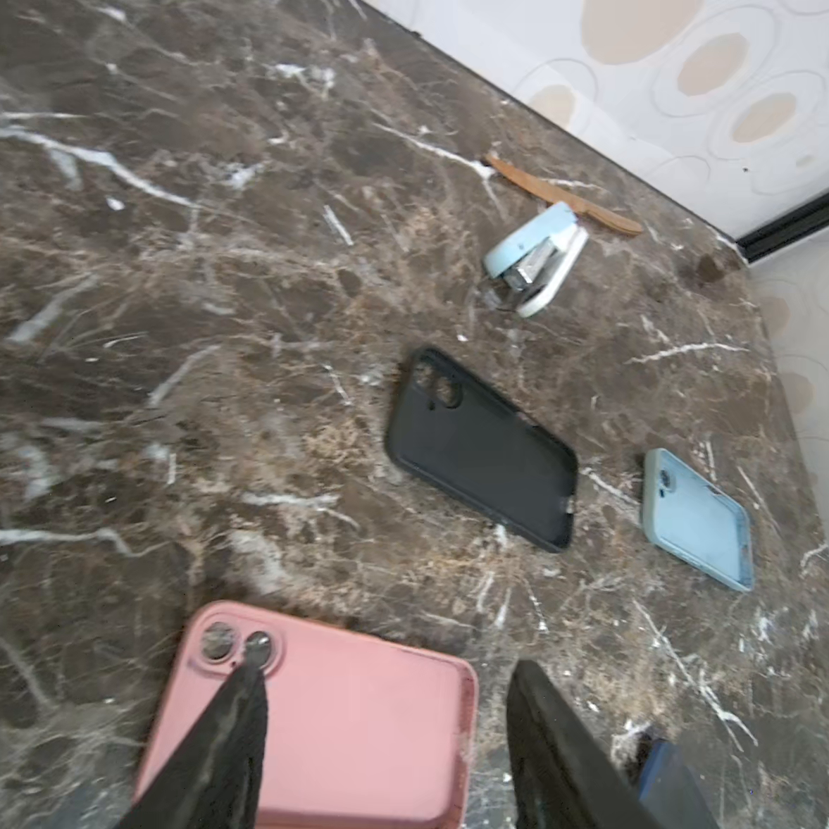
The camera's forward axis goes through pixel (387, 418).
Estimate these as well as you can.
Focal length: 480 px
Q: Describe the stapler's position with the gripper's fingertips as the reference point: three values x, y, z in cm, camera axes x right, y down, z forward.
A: (11.3, -16.4, 25.5)
